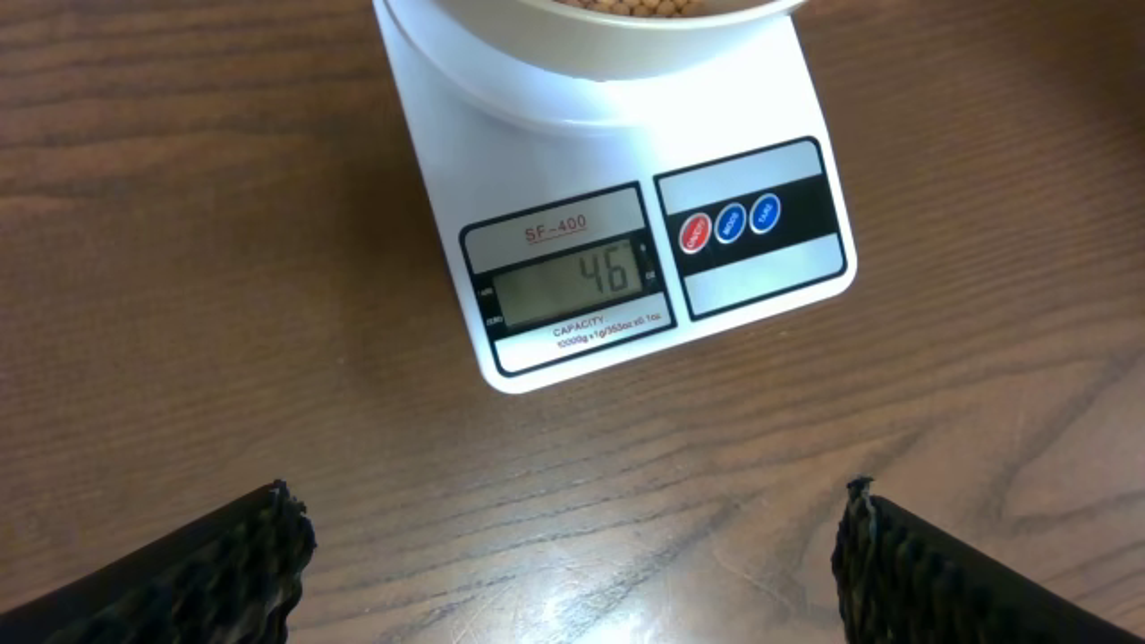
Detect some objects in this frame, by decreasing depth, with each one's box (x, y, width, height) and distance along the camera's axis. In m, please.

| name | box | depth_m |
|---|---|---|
| white digital kitchen scale | [376, 0, 481, 394] | 0.207 |
| white bowl | [422, 0, 383, 80] | 0.140 |

